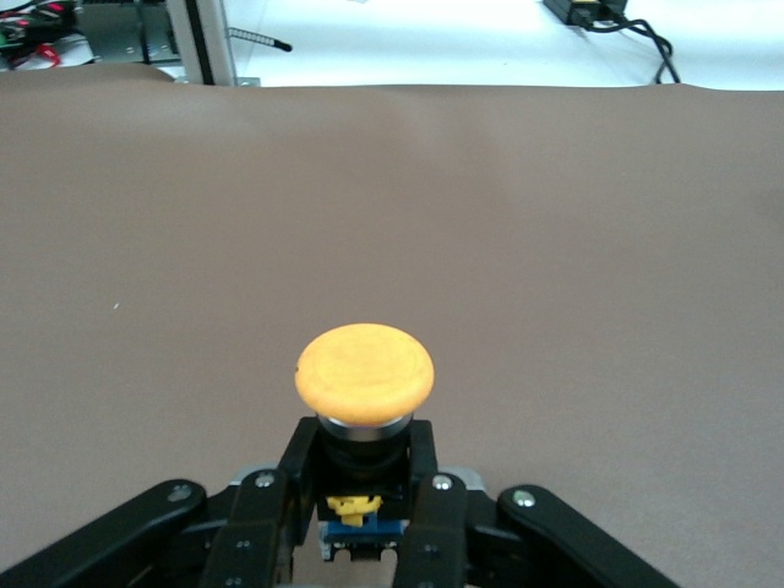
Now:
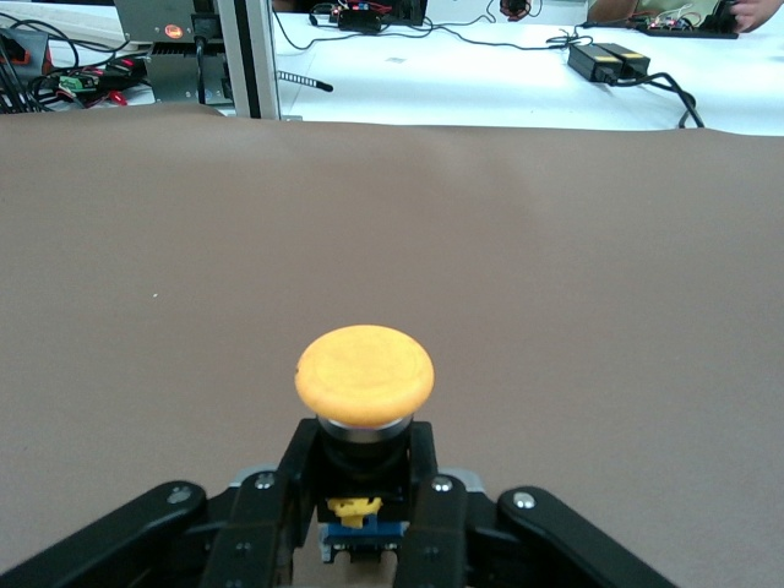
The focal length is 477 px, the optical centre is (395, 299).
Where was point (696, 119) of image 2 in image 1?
[672, 72]
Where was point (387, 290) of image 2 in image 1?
[361, 290]
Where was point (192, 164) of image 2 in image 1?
[143, 143]
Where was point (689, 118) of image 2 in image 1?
[665, 71]
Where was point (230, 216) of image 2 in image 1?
[190, 206]
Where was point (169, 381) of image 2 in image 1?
[141, 408]
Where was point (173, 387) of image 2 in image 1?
[145, 415]
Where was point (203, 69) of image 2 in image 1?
[144, 20]
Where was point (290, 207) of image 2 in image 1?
[254, 193]
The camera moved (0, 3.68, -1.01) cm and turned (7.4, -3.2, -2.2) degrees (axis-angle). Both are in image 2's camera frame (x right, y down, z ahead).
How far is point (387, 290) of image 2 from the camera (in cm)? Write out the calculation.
In image 1: (361, 290)
Lens distortion: small
Without the rotation = (361, 290) rotated by (-7.4, 3.2, 2.2) degrees = (387, 351)
Shift in y = 351 - 290 = 61 px
Pixels from centre = 351 - 299 = 52 px
Depth = (focal length · move down - pixels from centre · move ahead) / shift = (477 · 3.68 - 52 · (-1.01)) / 61 = (1755.36 - (-52.52)) / 61 = 1807.88 / 61 = 29.6 cm
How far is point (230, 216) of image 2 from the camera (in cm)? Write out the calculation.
In image 1: (190, 206)
Lens distortion: small
Without the rotation = (190, 206) rotated by (-7.4, 3.2, 2.2) degrees = (226, 263)
Shift in y = 263 - 216 = 47 px
Pixels from centre = 263 - 299 = -36 px
Depth = (focal length · move down - pixels from centre · move ahead) / shift = (477 · 3.68 - (-36) · (-1.01)) / 47 = (1755.36 - 36.36) / 47 = 1719 / 47 = 36.6 cm
